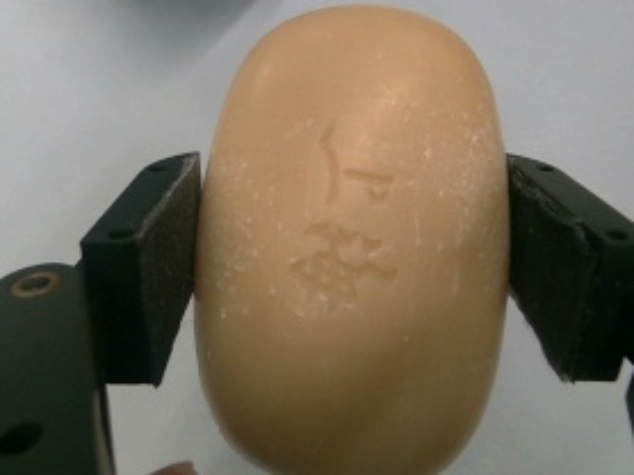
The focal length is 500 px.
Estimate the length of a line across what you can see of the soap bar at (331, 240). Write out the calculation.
Real span ≈ 5.7 cm
Edges: (199, 240), (507, 240)
Span in pixels = 507 - 199 = 308 px
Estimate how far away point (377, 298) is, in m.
0.078
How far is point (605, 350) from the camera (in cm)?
7.7
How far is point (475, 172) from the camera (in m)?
0.087
